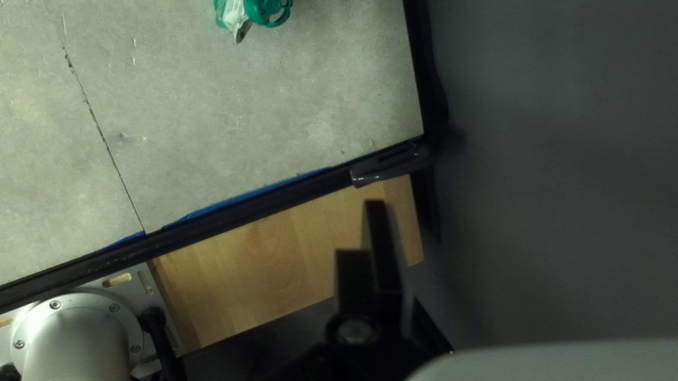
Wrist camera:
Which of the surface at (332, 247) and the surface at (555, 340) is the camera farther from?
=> surface at (332, 247)
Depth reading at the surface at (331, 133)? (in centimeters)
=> 61.0
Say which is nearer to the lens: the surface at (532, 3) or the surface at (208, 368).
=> surface at (532, 3)
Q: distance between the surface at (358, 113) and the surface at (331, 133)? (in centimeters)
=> 3.4
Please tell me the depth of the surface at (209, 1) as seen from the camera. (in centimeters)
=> 52.3
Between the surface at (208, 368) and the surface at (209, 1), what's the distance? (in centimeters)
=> 45.8
